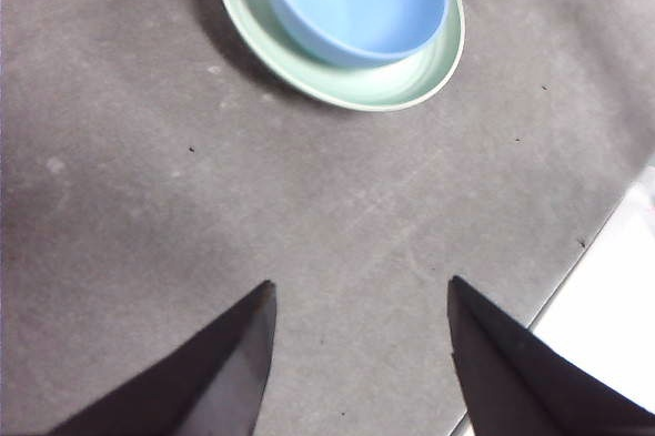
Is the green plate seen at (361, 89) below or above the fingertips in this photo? above
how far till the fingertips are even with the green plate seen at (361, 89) 313mm
